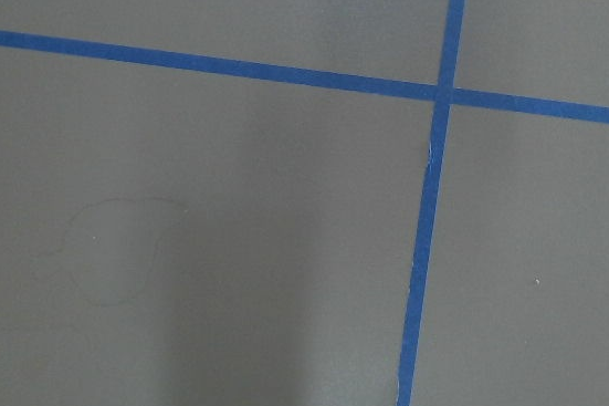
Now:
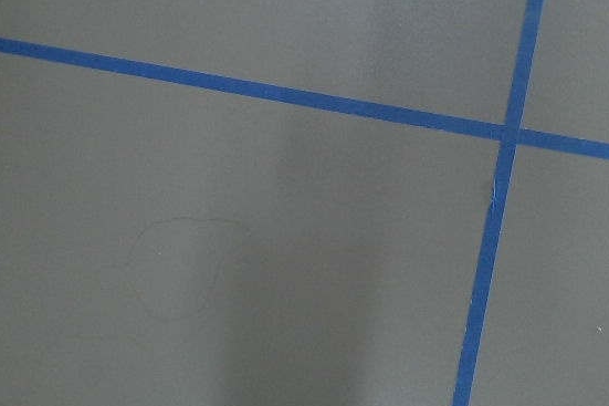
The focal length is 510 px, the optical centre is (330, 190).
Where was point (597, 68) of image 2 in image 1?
[526, 22]
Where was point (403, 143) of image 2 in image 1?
[338, 109]
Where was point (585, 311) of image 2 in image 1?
[523, 265]
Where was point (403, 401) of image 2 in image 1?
[352, 365]
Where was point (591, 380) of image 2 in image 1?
[532, 330]
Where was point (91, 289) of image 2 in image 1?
[24, 278]
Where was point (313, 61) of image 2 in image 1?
[240, 28]
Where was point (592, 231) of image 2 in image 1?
[527, 187]
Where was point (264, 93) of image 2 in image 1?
[191, 64]
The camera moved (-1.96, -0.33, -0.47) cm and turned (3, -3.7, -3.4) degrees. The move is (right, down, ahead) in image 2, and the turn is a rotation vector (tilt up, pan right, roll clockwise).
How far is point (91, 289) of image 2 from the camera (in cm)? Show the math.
Match in image 1: (24, 278)
Lens distortion: small
Without the rotation = (24, 278) rotated by (-3, 3.7, 3.4) degrees = (59, 285)
Disparity in x = 59 - 91 = -32 px
Pixels from centre = 59 - 330 = -271 px
Depth = (focal length * move right - pixels from centre * move ahead) / disparity = (510 * (-1.96) - (-271) * (-0.47)) / (-32) = (-999.6 - 127.37) / (-32) = -1126.97 / (-32) = 35.2 cm
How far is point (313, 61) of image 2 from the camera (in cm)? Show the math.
Match in image 1: (240, 28)
Lens distortion: small
Without the rotation = (240, 28) rotated by (-3, 3.7, 3.4) degrees = (283, 54)
Disparity in x = 283 - 313 = -30 px
Pixels from centre = 283 - 330 = -47 px
Depth = (focal length * move right - pixels from centre * move ahead) / disparity = (510 * (-1.96) - (-47) * (-0.47)) / (-30) = (-999.6 - 22.09) / (-30) = -1021.69 / (-30) = 34.1 cm
